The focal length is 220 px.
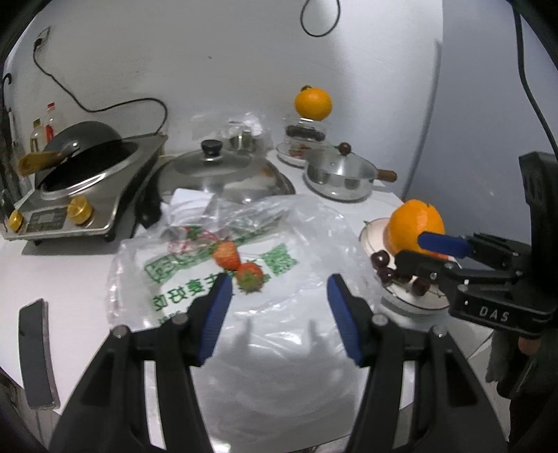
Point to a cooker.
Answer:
[80,185]

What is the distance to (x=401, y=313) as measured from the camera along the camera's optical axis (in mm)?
223

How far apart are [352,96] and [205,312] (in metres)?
0.738

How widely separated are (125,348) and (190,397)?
0.035 meters

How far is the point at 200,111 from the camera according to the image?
53.6 cm

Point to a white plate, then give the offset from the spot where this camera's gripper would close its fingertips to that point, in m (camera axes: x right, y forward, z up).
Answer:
[373, 233], offset (0.152, 0.183, 0.021)

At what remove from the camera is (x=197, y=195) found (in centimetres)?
27.1

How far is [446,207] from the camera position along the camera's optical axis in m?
0.462

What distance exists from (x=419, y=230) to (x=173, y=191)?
1.205 ft

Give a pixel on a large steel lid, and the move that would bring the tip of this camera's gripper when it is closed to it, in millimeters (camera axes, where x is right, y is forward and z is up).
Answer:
(223, 174), offset (-89, 209, 118)

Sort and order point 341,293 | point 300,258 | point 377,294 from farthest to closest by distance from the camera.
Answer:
point 300,258
point 377,294
point 341,293

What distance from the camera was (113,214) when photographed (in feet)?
0.729

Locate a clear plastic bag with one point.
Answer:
(279,307)

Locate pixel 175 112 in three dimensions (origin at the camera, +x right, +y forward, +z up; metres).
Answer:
(-0.303, 0.517, 0.336)

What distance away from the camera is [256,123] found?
1.607 ft

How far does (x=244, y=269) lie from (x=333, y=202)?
0.856 feet

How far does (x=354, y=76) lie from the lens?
0.540m

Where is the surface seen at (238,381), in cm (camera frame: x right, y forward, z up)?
(-3.5, 15.4, -14.2)

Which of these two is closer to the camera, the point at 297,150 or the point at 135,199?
the point at 135,199

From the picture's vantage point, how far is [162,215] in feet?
0.764

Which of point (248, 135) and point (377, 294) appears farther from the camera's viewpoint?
point (248, 135)
